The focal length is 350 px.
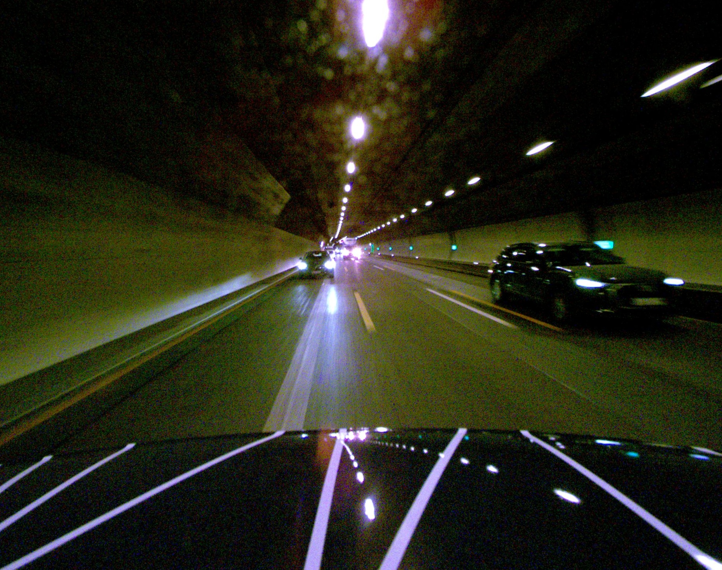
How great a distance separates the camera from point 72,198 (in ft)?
16.9

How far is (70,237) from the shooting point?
17.2 feet

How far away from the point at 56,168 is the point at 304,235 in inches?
1411

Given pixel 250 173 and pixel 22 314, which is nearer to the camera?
pixel 22 314

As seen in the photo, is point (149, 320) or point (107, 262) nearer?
point (107, 262)

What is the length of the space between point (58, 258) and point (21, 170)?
1.35m

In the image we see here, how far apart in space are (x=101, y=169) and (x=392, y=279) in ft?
44.2

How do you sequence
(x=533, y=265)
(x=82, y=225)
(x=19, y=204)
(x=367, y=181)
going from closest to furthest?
(x=19, y=204), (x=82, y=225), (x=533, y=265), (x=367, y=181)

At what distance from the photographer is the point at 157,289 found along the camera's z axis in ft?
25.0

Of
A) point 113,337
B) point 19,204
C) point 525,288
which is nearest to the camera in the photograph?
point 19,204

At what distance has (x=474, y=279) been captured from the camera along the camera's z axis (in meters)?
10.9

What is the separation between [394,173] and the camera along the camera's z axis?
17.1m

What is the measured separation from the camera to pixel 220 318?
8725mm

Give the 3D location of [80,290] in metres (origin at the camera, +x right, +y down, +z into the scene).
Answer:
(-4.45, 0.09, 5.41)

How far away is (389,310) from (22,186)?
24.4 feet

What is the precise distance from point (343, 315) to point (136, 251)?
4.82m

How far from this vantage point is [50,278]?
16.0 ft

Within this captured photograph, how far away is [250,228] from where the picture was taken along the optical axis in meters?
15.9

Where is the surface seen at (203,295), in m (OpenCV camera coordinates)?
(-4.56, 0.29, 10.04)

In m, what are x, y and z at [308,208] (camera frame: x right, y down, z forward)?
(-4.45, -6.37, 28.89)

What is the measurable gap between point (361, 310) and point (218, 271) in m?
5.44

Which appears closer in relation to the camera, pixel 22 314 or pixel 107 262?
pixel 22 314

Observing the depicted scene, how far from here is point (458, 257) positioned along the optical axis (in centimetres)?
3421
